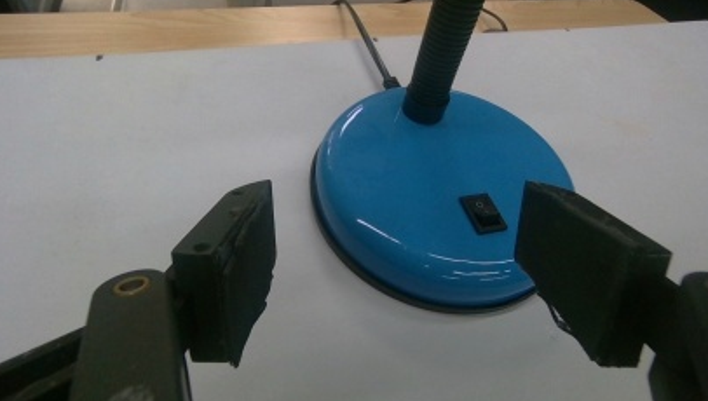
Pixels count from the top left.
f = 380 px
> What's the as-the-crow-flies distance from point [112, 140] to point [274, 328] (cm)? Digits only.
15
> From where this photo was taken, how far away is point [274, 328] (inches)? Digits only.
6
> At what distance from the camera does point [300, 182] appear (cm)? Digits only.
21
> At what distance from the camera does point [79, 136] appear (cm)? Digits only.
21
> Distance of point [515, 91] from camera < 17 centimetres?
nope
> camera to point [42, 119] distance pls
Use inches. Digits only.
9
